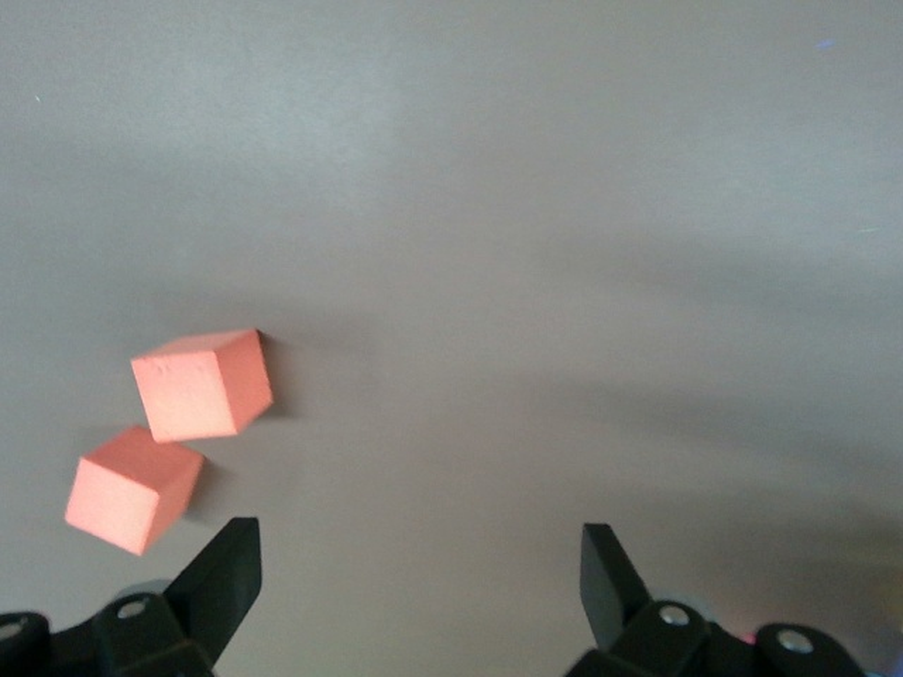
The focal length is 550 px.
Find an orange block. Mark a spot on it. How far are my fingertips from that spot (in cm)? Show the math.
Where the fingertips would meet: at (421, 551), depth ≈ 16.4 cm
Orange block: at (133, 487), depth ≈ 38.9 cm
Ahead = object depth − fingertip depth = 38.9 − 16.4 = 22.5 cm
Right of the fingertips ≈ -22.1 cm
Down from the fingertips ≈ 4.0 cm
Straight-line distance = √(ahead² + right² + down²) = √(22.5² + (-22.1)² + 4.0²) = 31.8 cm
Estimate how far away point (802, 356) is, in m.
0.373
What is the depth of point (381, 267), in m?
0.384
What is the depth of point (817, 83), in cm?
32.6
